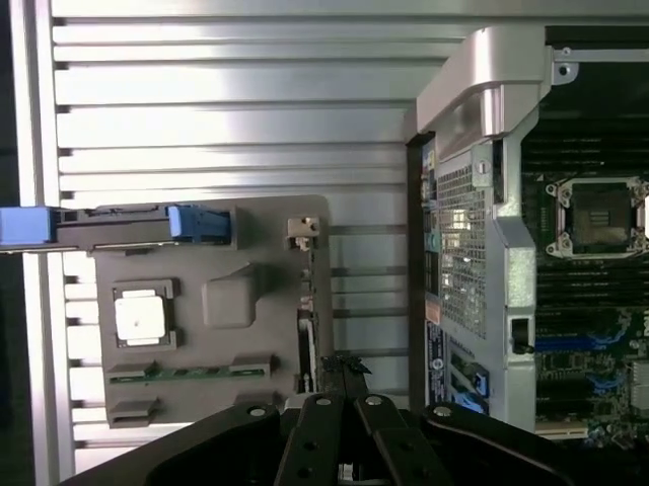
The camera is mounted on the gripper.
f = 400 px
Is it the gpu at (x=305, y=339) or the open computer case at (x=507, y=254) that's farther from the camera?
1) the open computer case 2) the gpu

2)

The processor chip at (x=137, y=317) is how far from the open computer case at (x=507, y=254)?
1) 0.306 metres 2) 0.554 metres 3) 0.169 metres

1)

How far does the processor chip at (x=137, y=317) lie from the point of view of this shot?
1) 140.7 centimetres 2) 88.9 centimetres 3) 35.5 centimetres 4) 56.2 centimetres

3)

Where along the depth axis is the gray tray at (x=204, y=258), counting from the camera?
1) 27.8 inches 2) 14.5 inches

2)

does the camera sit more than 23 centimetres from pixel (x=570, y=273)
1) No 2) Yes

2)

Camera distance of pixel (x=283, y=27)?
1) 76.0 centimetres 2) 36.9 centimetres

2)

